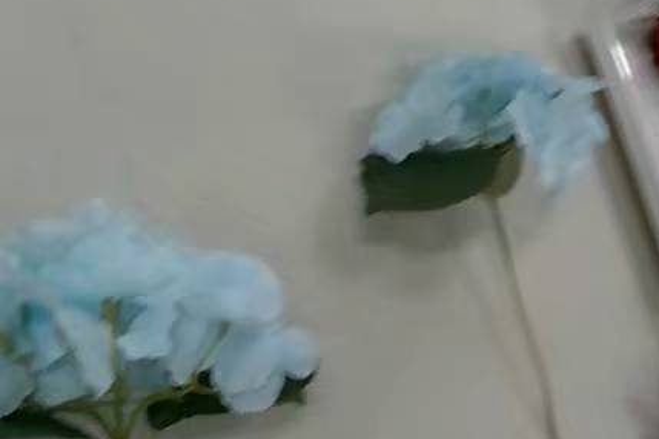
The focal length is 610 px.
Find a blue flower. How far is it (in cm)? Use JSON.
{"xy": [559, 126], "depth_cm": 38.4}
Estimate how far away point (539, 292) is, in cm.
49.8
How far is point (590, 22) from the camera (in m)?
0.568
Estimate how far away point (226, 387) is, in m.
0.268
